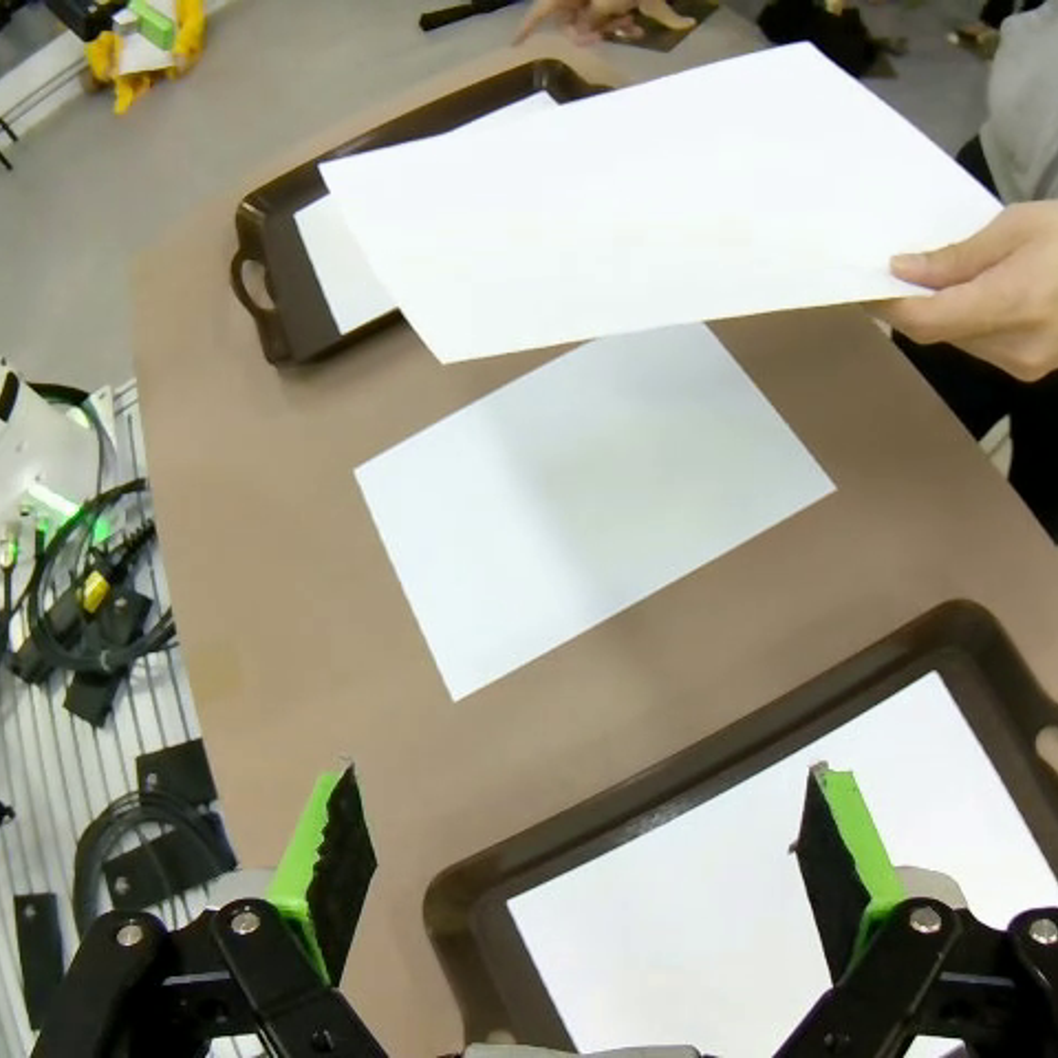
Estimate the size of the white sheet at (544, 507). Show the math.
Real span ~ 25.8 cm
Edge pixels: (404, 585), (759, 390)
Apparent span = sqrt((759 - 404)**2 + (585 - 390)**2) = 405 px
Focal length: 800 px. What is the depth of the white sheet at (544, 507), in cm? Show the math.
Distance from the camera = focal length * real span / apparent span = 800 * 25.8 / 405 = 51.0 cm
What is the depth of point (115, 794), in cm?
56.0
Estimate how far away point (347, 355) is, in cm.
58.9
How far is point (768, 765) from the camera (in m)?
0.406
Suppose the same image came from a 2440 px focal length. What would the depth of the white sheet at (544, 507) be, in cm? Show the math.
Distance from the camera = focal length * real span / apparent span = 2440 * 25.8 / 405 = 155.4 cm
